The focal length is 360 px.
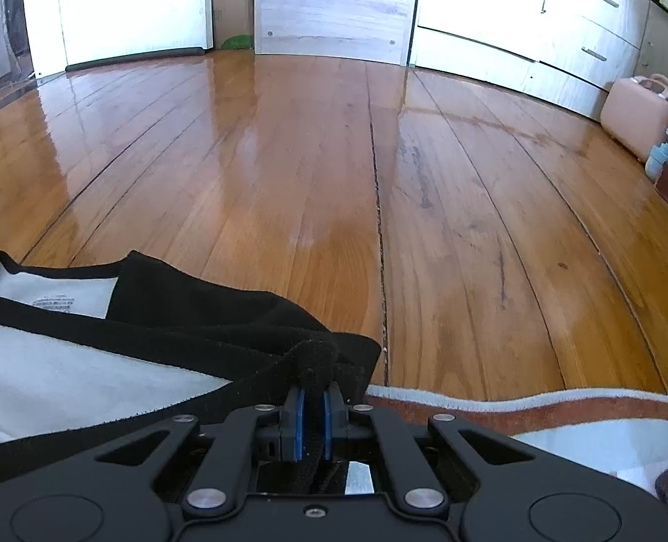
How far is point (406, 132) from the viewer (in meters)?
0.487

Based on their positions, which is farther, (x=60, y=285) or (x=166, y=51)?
(x=166, y=51)

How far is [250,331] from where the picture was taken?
7.49 inches

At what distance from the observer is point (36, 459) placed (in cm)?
11.5

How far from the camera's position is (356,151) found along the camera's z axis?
1.376 ft

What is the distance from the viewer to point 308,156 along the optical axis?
1.316ft

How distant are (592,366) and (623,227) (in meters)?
0.304

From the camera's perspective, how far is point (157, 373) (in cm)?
18.1

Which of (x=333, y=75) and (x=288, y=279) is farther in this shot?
(x=333, y=75)

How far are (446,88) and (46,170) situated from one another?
802 mm

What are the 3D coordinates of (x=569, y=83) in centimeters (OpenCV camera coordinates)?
(72.2, -59.6, 85.3)

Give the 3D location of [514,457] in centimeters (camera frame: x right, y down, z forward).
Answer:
(4.1, 4.0, 6.7)

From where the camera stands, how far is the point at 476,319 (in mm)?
241

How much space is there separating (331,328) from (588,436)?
0.185m

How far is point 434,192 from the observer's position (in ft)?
1.202

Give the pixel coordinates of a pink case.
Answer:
[636,115]

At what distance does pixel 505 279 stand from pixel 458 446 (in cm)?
23.6

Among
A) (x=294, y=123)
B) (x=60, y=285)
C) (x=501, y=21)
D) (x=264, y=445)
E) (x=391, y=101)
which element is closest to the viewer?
(x=264, y=445)
